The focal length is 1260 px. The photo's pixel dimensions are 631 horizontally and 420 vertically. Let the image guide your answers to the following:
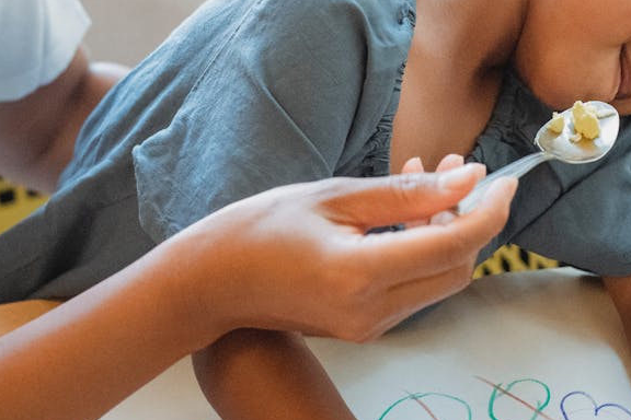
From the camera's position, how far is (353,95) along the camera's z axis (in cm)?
68

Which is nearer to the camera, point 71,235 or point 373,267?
point 373,267

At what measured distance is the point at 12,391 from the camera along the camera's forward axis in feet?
1.97

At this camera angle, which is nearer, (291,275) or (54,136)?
(291,275)

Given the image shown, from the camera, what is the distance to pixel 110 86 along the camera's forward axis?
1017 millimetres

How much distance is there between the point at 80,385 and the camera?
0.60 meters

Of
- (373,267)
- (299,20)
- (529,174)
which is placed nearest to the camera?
(373,267)

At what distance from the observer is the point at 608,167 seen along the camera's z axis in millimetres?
781

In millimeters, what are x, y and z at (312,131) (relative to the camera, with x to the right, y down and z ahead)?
(-1, -41, 666)

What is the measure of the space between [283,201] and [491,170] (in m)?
0.26

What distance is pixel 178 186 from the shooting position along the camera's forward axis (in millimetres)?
671

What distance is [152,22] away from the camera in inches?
45.8

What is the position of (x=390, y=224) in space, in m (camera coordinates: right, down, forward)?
(0.03, 0.01, 0.58)

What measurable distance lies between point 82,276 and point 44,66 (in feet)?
0.78

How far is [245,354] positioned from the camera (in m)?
0.65

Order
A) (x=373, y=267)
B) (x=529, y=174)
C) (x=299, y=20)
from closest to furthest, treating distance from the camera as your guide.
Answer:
(x=373, y=267) → (x=299, y=20) → (x=529, y=174)

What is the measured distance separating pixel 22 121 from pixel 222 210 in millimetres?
455

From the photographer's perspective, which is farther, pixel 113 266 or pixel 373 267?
pixel 113 266

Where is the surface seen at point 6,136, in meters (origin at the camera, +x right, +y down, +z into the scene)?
(-0.25, -0.06, 1.02)

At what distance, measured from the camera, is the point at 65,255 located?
2.66 feet

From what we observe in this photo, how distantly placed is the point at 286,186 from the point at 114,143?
216mm

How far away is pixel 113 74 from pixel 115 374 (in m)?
0.48

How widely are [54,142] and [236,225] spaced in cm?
47
